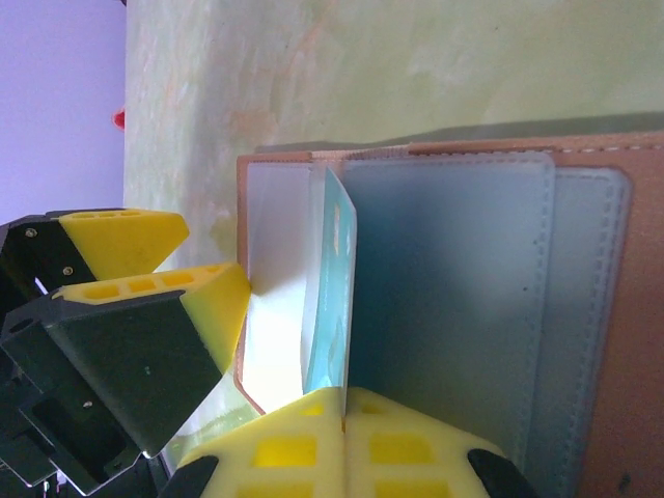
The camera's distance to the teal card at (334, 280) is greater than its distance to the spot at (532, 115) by 33 mm.
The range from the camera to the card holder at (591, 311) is 65 mm.
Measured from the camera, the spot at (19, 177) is 528 mm away.
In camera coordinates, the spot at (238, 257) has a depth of 188 mm.
